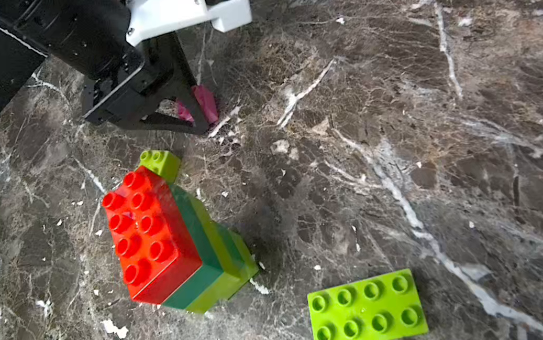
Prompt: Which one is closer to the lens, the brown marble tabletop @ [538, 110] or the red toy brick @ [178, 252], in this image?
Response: The red toy brick.

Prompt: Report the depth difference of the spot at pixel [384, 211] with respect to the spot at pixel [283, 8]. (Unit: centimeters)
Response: -12.7 centimetres.

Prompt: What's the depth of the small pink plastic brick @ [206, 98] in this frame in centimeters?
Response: 33.1 centimetres.

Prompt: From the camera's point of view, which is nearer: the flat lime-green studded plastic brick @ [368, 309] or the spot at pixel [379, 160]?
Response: The flat lime-green studded plastic brick @ [368, 309].

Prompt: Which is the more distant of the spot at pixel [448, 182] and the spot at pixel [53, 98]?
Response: The spot at pixel [53, 98].

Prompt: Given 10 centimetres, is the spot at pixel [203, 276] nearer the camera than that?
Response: Nope.

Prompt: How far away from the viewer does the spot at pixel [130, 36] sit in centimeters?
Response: 25.5 centimetres.

